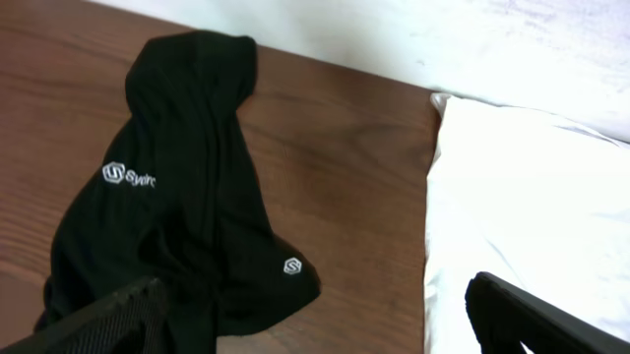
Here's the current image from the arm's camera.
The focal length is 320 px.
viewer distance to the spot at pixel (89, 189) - 0.342 metres
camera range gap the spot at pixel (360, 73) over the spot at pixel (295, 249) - 0.081 metres
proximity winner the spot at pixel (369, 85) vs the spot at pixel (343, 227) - the spot at pixel (343, 227)
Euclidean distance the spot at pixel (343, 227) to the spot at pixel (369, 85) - 0.198 metres
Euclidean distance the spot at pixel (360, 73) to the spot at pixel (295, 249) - 0.251 metres
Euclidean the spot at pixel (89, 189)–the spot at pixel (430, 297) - 0.390 metres
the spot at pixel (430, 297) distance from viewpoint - 0.349 metres
